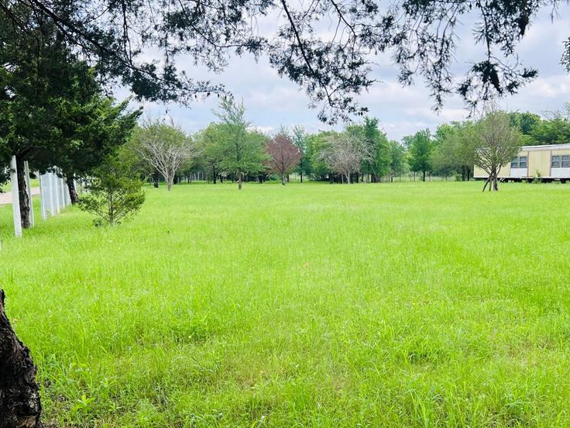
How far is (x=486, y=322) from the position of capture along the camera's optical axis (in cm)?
400

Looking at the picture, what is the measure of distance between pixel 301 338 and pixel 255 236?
5.84m

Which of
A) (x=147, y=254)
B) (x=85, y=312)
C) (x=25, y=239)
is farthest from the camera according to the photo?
(x=25, y=239)

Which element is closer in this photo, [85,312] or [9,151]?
[85,312]

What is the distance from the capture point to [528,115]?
5649 centimetres

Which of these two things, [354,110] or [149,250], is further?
[149,250]

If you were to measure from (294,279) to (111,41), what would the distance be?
3488 millimetres

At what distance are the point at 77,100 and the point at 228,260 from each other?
378 centimetres

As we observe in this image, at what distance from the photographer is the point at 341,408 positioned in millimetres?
2571

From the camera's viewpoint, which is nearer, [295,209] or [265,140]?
[295,209]

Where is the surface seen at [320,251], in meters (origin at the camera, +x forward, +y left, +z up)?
(7.53, -0.61, -0.66)

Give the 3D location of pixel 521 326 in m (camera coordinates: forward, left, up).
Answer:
(3.86, -2.11, -1.00)

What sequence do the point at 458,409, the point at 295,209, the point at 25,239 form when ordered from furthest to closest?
the point at 295,209
the point at 25,239
the point at 458,409

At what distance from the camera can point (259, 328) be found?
3.89 meters

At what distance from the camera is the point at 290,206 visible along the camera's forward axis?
17635 mm

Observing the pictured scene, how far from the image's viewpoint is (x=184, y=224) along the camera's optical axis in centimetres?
1170

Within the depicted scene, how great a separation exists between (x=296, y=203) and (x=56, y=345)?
1616cm

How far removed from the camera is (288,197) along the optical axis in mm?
24429

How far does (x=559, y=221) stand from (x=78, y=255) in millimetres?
10909

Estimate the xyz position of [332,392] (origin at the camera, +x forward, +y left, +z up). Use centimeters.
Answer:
(276, -31, -115)

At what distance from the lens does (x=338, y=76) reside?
2981 mm

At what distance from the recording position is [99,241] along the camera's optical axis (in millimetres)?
8634

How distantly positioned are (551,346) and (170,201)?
20319 millimetres
